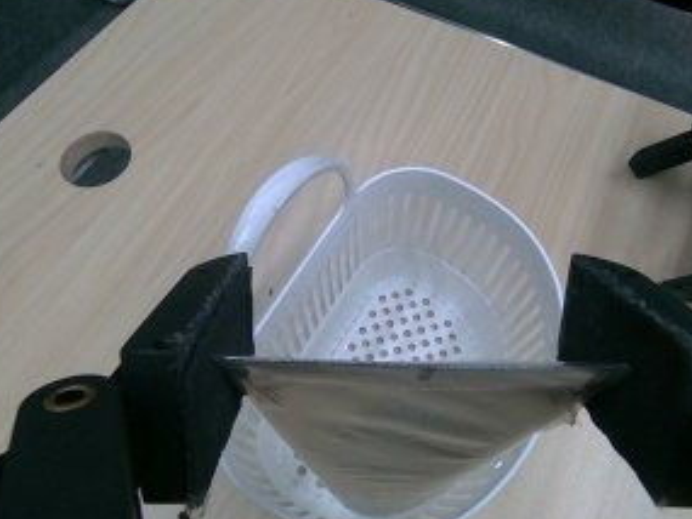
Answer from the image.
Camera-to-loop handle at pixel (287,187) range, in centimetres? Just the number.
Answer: 17.7
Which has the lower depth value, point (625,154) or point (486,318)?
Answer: point (486,318)
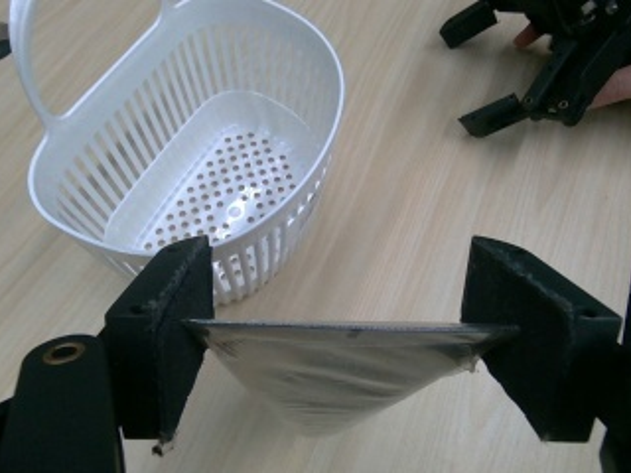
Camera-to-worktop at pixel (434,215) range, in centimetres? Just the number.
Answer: 29.7
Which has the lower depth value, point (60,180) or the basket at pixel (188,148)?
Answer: point (60,180)
